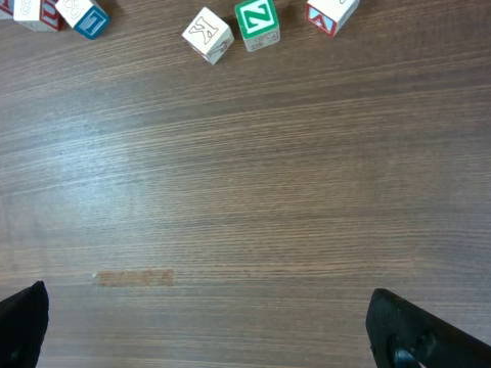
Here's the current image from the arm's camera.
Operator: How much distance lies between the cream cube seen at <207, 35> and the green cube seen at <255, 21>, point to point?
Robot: 4.0 cm
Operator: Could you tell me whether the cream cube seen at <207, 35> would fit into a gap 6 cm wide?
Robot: Yep
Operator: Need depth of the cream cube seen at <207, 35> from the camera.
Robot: 27.4 cm
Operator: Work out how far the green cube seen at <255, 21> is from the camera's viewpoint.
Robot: 26.4 cm
